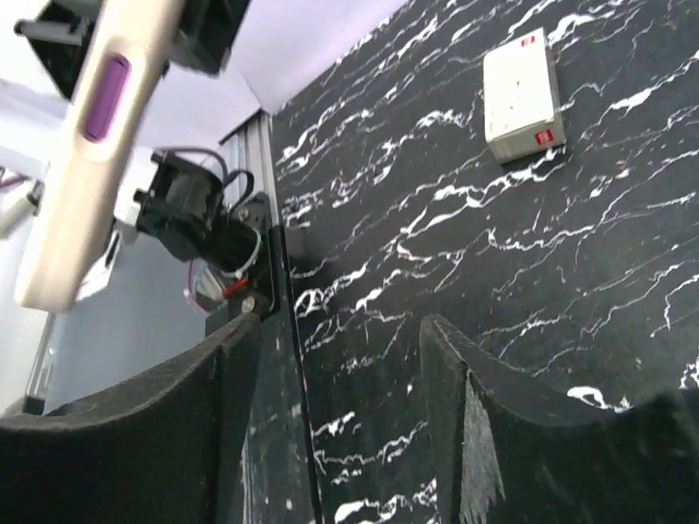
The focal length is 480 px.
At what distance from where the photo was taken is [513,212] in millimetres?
371

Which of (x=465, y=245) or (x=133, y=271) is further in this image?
(x=133, y=271)

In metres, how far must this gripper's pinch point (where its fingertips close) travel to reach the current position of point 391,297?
0.26

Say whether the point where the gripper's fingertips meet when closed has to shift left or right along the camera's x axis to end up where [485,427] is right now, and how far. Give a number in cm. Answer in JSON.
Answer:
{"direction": "right", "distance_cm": 2.5}

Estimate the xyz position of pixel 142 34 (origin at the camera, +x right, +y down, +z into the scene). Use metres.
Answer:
(-0.043, -0.048, 0.100)

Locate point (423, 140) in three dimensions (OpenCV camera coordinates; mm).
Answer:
(75, -124, 480)

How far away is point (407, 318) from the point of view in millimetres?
385

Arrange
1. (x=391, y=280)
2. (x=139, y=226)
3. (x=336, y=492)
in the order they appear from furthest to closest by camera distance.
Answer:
(x=139, y=226), (x=391, y=280), (x=336, y=492)

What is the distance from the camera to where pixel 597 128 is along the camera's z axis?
0.36 metres

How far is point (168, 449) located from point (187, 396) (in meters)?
0.01

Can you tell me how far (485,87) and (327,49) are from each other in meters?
0.36

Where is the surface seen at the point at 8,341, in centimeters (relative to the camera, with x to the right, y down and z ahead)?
(-140.5, 32.7, 197.1)

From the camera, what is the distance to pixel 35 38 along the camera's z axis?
0.947 ft

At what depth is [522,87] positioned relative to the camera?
1.252 feet

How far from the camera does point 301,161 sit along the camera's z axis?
0.61 metres

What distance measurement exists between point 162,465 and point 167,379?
0.02 meters

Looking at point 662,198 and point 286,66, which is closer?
point 662,198

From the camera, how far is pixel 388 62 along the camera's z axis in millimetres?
594

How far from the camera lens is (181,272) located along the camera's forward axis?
0.66m

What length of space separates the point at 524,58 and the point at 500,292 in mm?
204

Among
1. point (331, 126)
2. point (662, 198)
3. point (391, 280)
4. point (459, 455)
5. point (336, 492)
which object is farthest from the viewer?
point (331, 126)

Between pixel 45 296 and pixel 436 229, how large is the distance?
1.107 ft

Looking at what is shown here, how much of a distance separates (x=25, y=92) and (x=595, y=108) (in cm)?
48.6

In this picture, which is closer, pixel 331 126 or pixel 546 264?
pixel 546 264

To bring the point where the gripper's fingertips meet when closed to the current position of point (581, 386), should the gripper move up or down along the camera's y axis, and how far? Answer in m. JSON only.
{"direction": "down", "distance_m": 0.056}

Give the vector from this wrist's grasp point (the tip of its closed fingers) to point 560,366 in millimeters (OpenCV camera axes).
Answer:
(137, 47, 144)

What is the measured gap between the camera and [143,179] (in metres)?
0.45
